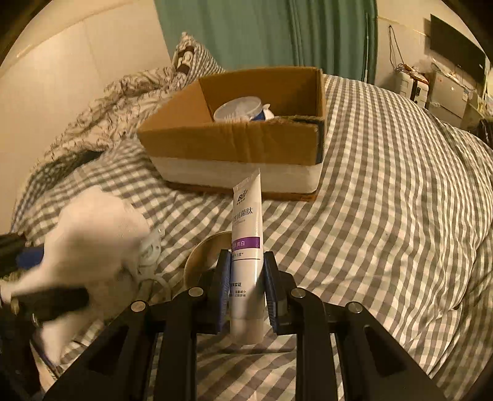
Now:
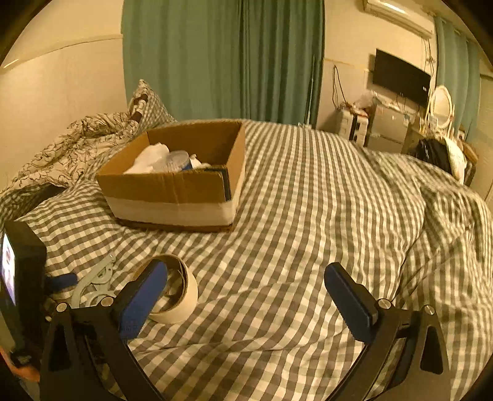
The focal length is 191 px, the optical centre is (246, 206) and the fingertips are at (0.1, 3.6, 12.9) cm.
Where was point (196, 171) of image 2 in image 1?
[280, 122]
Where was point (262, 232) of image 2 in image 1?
[351, 206]
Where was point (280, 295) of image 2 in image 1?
[371, 293]
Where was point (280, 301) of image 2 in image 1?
[371, 301]
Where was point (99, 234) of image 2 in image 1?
[143, 203]
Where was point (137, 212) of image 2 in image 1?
[193, 173]
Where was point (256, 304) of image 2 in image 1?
[344, 302]
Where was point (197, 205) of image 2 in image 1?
[276, 167]
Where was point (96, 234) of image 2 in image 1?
[140, 203]
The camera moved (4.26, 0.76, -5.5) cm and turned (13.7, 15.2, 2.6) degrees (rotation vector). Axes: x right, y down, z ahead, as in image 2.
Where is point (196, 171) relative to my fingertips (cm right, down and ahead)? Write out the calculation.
Same point in image 1: (280, 122)
Lens distortion: too large to triangulate
Depth ≈ 21.0 cm
Right of the camera ≈ -5.6 cm
Down from the camera ≈ -4.0 cm
From the fingertips = (right, down, depth) - fingertips = (-5.6, -4.0, 21.0) - (0.1, 3.6, 12.9) = (-5.7, -7.6, 8.1) cm
Between the fingers? no
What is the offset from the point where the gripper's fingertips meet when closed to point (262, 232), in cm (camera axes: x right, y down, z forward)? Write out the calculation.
Same point in image 1: (351, 206)
Lens distortion: too large to triangulate
Depth ≈ 26.3 cm
Right of the camera = (x - centre x) × depth / focal length = (262 - 246) × 26.3 / 191 = 2.2 cm
Down from the camera = (y - centre y) × depth / focal length = (232 - 206) × 26.3 / 191 = 3.6 cm
From the fingertips = (right, down, depth) - fingertips = (2.2, 3.6, 26.3) - (0.1, 3.6, 12.9) = (2.1, 0.0, 13.4) cm
Between the fingers? no
